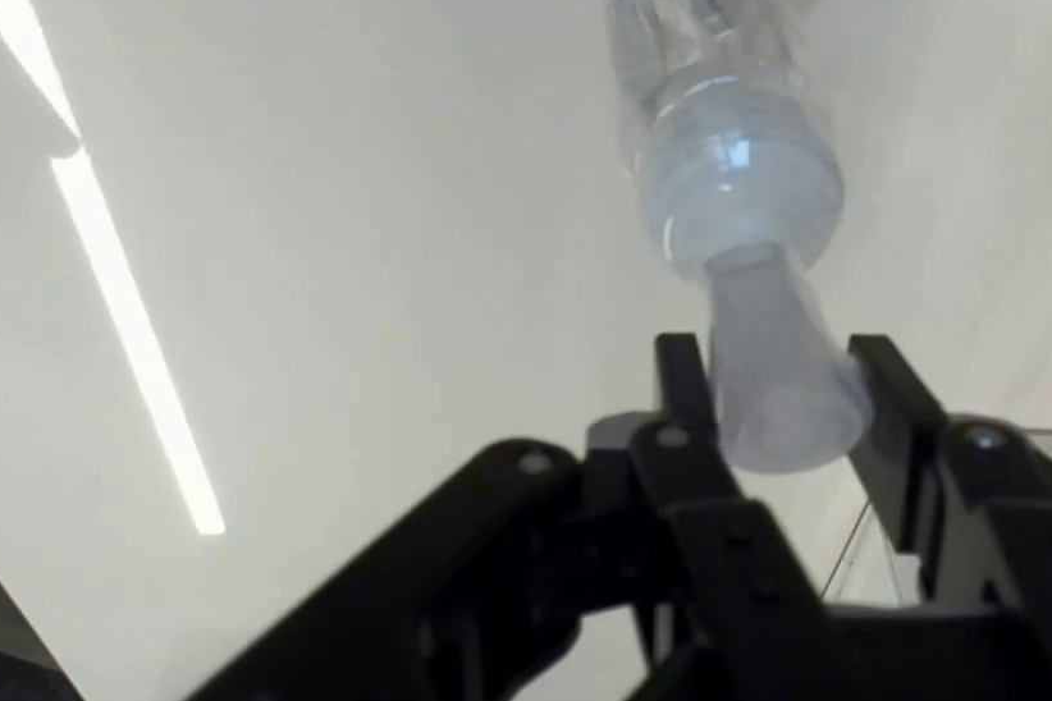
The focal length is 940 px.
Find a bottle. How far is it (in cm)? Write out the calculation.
Location: (733, 170)
Edge pixels: (634, 179), (824, 123)
Size in pixels = √((824 - 634)² + (179 - 123)²) = 198 px
True size ≈ 4.0 cm
Depth = focal length · true size / size in pixels = 940 · 4.0 / 198 = 19.0 cm
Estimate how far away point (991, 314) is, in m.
0.397
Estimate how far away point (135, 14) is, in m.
0.302
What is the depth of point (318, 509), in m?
0.502
